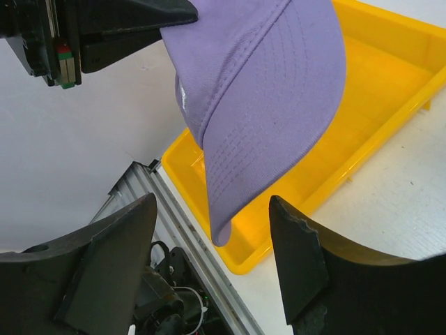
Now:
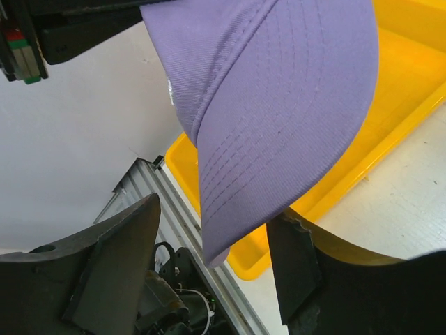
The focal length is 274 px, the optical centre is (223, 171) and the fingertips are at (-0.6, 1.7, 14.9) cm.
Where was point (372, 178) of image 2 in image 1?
[355, 179]
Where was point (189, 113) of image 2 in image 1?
[198, 115]
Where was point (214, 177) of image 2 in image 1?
[222, 163]
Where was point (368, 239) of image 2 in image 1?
[352, 236]
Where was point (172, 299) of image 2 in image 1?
[168, 292]
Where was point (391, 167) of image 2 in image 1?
[373, 169]
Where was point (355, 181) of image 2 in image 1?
[340, 180]
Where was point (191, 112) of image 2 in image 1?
[200, 114]
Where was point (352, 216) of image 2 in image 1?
[338, 214]
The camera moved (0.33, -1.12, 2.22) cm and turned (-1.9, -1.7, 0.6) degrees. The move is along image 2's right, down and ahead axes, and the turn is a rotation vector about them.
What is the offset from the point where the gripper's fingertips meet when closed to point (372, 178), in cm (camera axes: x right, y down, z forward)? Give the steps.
Same point in image 1: (355, 179)
Lens distortion: small
Without the rotation = (355, 179) rotated by (1.9, 1.7, -0.6) degrees = (365, 169)
Parallax in y = 169 − 178 = -9 px, too small to triangulate
Depth by eye ≈ 32.9 cm
Right of the camera ≈ 18.1 cm
Down from the camera ≈ 0.8 cm
Offset = (right, down, depth) − fingertips = (18.1, 0.8, 32.9) − (-0.6, 1.7, 14.9) = (18.7, -0.9, 18.0) cm
If I closed now, would that point be between the fingertips? no
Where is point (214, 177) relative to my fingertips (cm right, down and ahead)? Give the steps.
Same point in image 1: (222, 163)
Lens distortion: small
Without the rotation = (222, 163) rotated by (1.9, 1.7, -0.6) degrees = (230, 154)
Parallax in y = 154 − 177 = -23 px
Pixels from centre = 154 − 171 = -17 px
Depth = (focal length × move down − pixels from centre × move ahead) / parallax = (274 × (-1.12) − (-17) × 2.22) / (-23) = (-306.88 − (-37.74)) / (-23) = -269.14 / (-23) = 11.7 cm
Right of the camera = (x − centre x) × depth / focal length = (214 − 223) × 11.7 / 274 = -0.4 cm
Down from the camera = (y − centre y) × depth / focal length = (177 − 171) × 11.7 / 274 = 0.3 cm
Offset = (right, down, depth) − fingertips = (-0.4, 0.3, 11.7) − (-0.6, 1.7, 14.9) = (0.2, -1.4, -3.2) cm
If I closed now, would that point be between the fingertips? no
